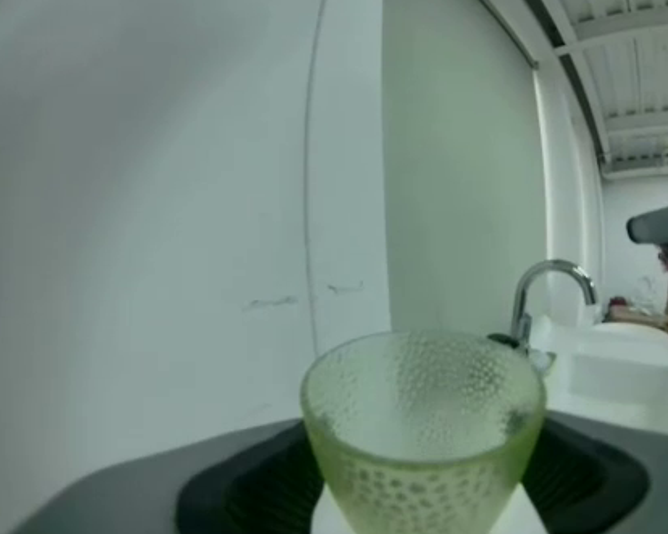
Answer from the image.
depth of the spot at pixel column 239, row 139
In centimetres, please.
It's 22.9 centimetres away.
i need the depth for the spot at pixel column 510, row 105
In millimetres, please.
Close to 877 millimetres.
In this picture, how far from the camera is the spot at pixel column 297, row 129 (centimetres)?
Roughly 25.7 centimetres from the viewpoint.
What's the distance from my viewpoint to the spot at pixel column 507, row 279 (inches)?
About 31.4 inches from the camera.
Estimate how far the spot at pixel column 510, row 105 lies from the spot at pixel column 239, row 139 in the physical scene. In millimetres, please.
It's about 1298 millimetres.
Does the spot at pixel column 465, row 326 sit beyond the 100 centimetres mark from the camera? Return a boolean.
False
